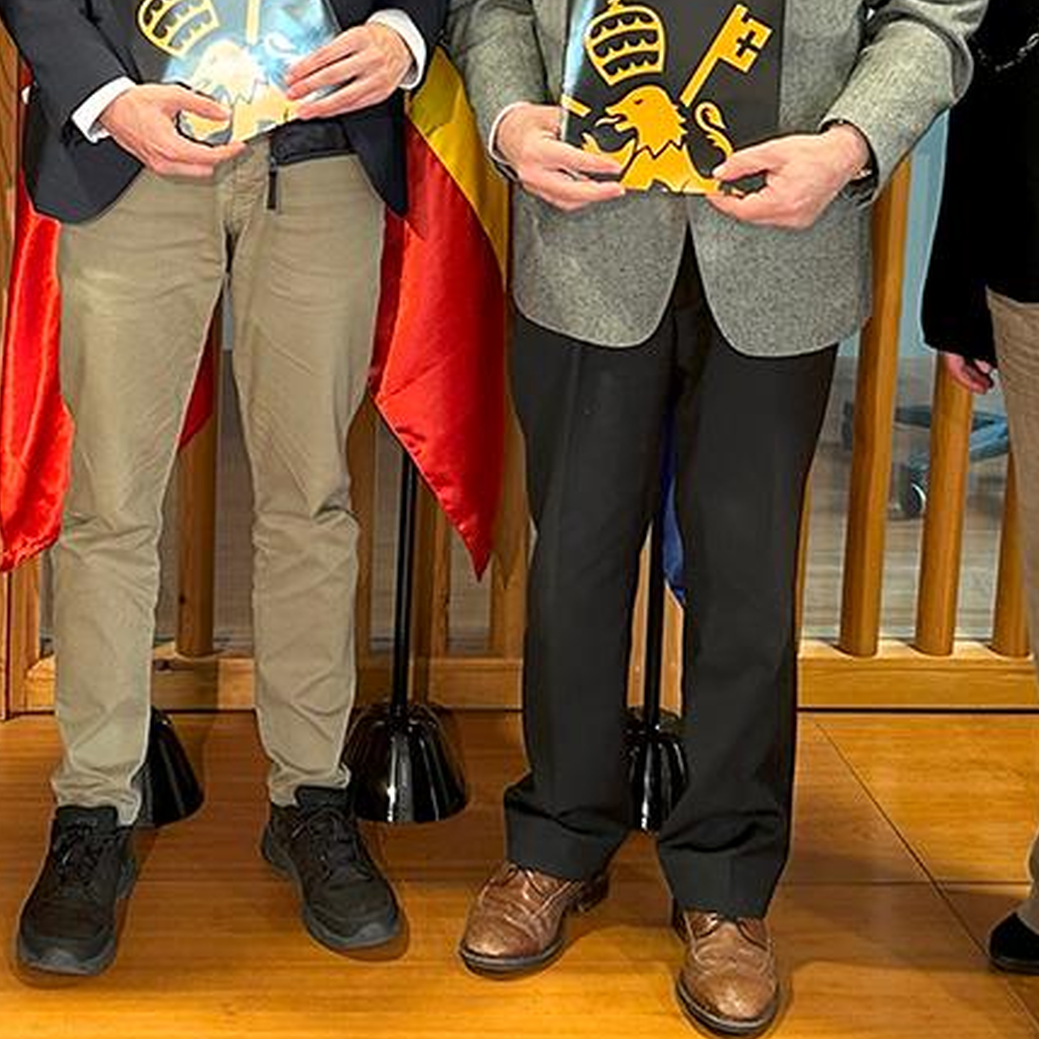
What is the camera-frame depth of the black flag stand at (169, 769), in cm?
322.9
